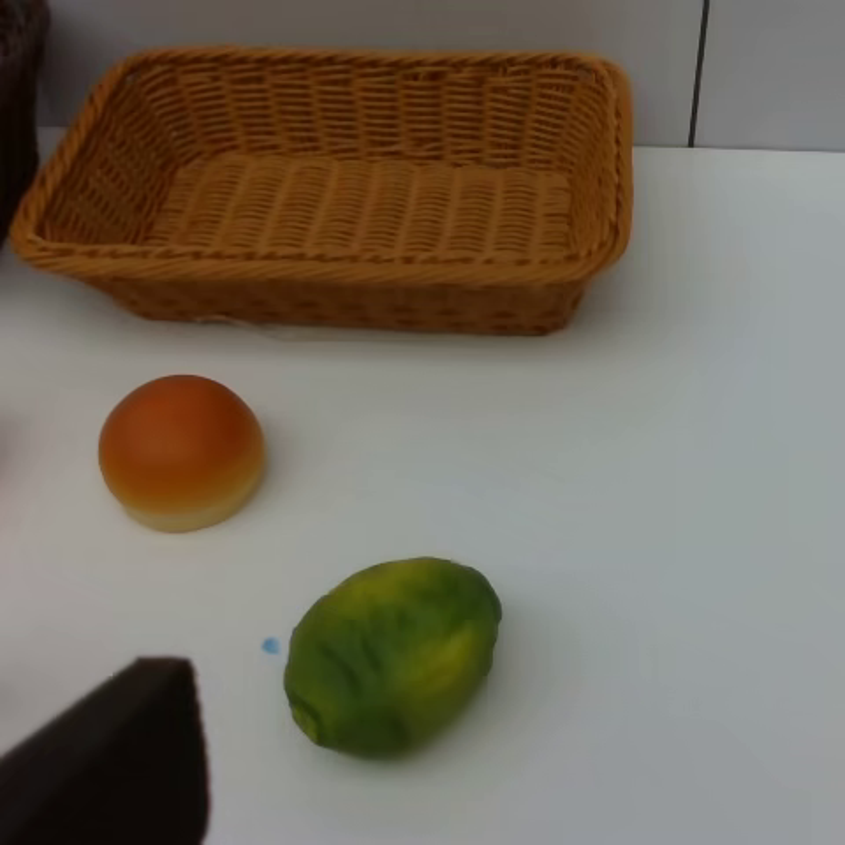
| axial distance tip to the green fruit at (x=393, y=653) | 206 millimeters. |
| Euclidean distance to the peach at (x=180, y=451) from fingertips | 368 millimeters. |
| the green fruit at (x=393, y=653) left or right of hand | Left. |
